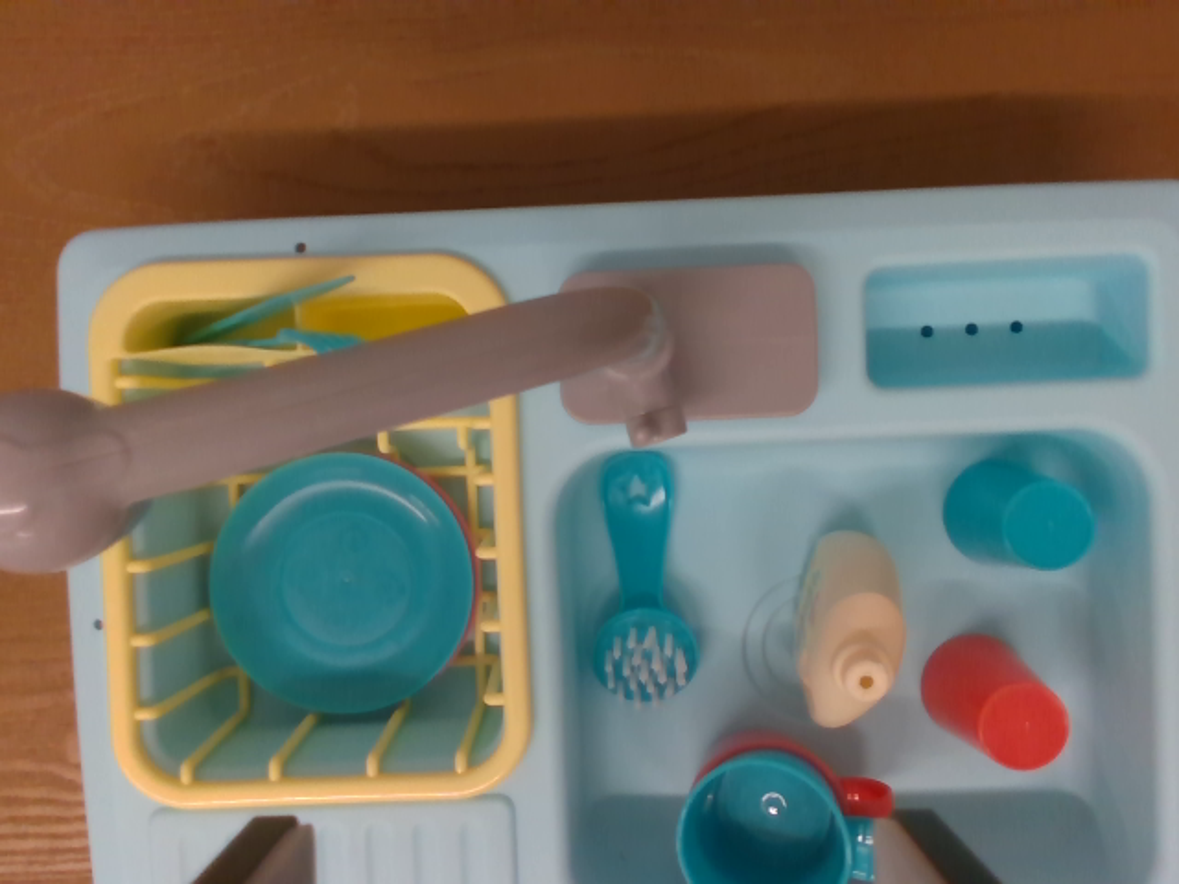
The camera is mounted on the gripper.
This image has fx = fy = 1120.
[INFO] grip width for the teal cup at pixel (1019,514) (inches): 1.3
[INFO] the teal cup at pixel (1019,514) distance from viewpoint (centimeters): 38.3
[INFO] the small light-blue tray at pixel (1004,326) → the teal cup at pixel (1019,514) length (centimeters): 7.4
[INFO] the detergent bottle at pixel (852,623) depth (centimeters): 36.0
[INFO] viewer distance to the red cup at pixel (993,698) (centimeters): 38.5
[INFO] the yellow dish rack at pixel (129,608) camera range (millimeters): 382
